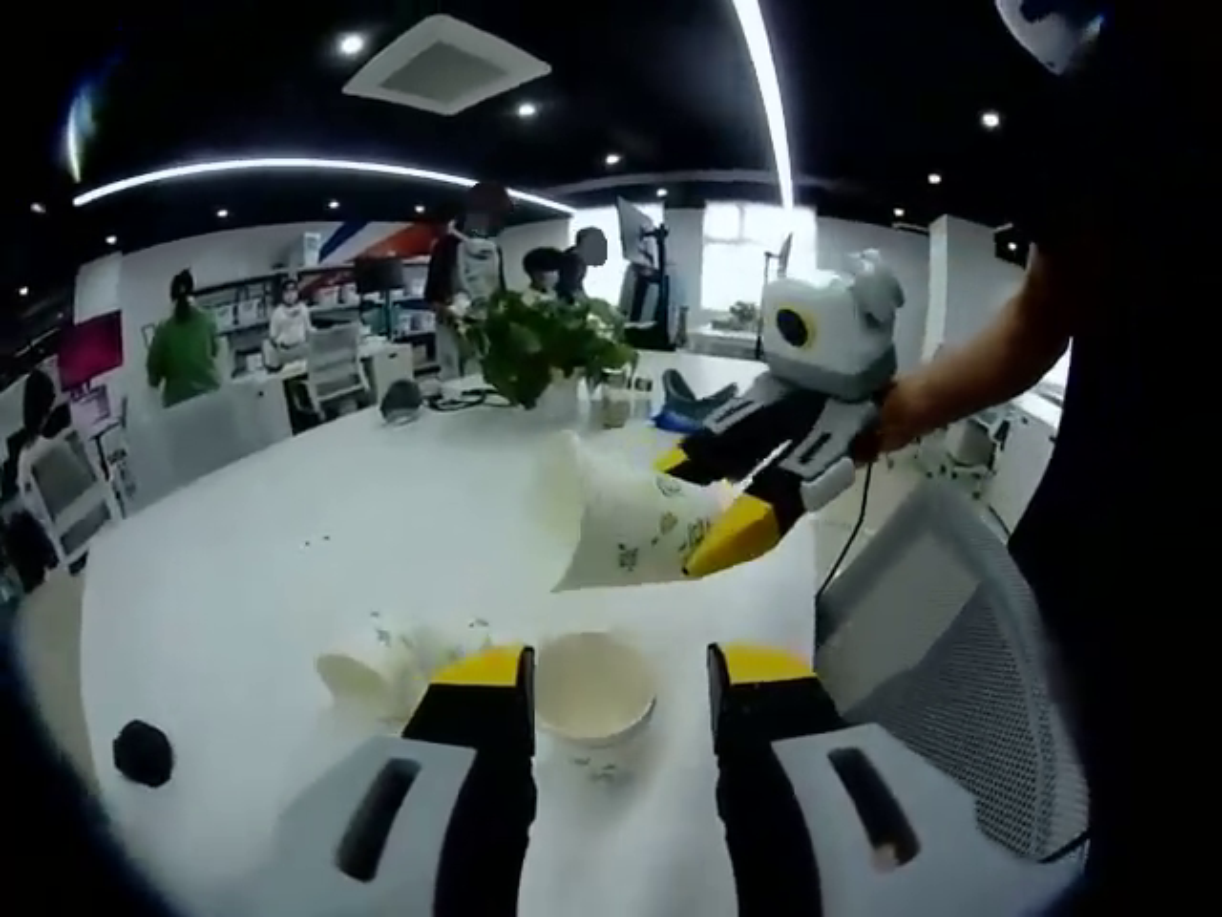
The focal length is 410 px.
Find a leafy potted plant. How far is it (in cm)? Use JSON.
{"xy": [531, 344], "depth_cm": 74.8}
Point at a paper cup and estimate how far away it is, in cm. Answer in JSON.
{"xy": [634, 520], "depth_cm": 16.1}
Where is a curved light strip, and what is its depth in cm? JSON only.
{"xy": [346, 167], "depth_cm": 249.0}
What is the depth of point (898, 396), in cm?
20.4
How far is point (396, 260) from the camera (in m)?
3.53
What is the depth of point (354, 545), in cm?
43.5
